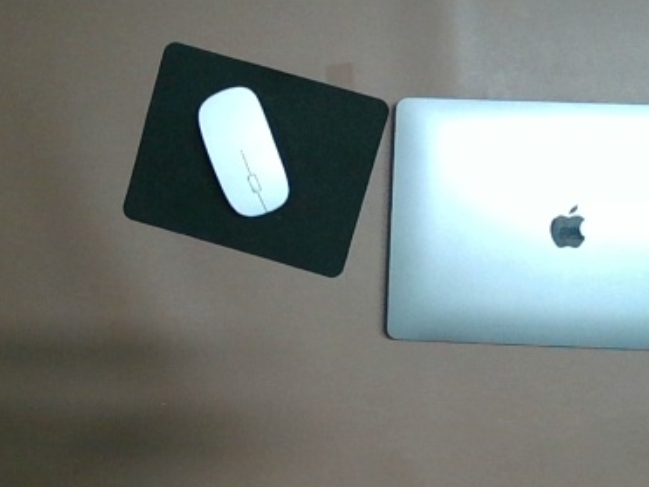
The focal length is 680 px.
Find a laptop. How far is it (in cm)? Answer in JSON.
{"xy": [553, 224], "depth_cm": 58.6}
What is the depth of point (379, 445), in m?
0.623
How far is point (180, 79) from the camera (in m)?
0.603
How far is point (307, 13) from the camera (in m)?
0.591
